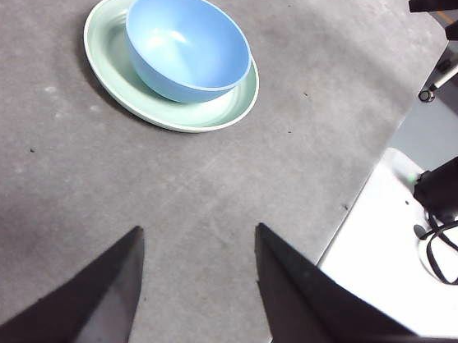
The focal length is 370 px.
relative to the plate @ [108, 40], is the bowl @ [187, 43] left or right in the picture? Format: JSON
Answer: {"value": "right"}
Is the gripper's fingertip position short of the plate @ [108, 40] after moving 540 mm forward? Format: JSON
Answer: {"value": false}
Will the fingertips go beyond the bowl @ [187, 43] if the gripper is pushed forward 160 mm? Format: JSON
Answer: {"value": false}
